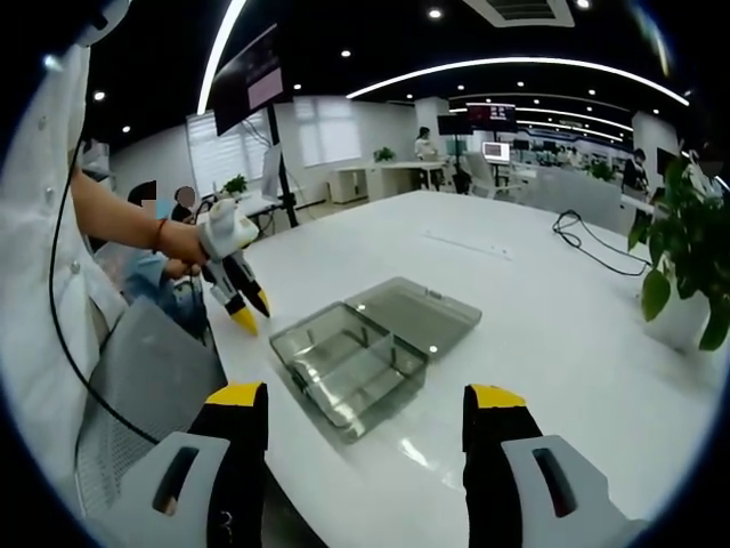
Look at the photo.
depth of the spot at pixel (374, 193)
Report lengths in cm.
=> I'd estimate 409.1 centimeters.
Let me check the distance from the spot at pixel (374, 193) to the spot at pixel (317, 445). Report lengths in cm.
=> It's about 425.2 centimeters.
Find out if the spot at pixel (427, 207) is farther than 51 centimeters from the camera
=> Yep.
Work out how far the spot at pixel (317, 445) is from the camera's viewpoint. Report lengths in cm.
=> Roughly 19.5 centimeters from the viewpoint.
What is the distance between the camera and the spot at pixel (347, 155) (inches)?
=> The camera is 204.9 inches from the spot at pixel (347, 155).
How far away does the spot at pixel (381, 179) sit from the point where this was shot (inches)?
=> 150.7 inches, roughly.
